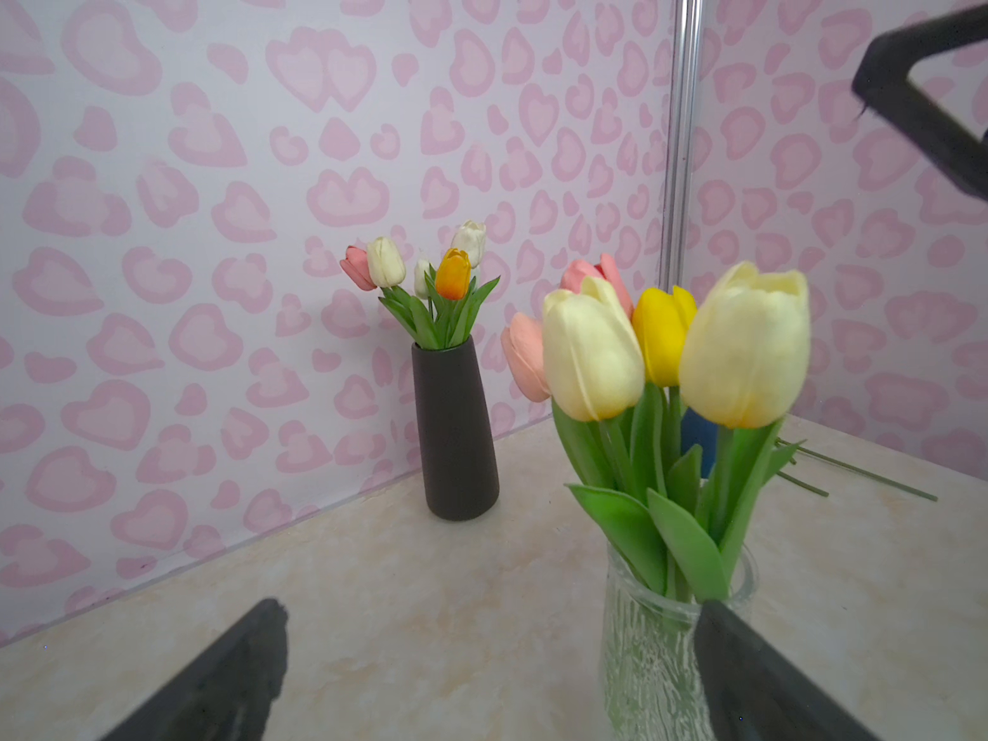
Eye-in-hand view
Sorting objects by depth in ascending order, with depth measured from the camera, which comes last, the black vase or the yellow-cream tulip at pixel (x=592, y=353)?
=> the black vase
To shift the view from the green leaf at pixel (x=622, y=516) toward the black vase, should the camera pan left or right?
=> left
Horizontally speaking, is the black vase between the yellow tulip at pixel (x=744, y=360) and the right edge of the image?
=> no
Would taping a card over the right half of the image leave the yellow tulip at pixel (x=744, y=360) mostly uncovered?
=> no
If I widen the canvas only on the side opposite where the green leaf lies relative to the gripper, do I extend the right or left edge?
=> left
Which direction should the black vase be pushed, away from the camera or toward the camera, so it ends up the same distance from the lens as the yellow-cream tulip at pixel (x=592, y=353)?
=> toward the camera
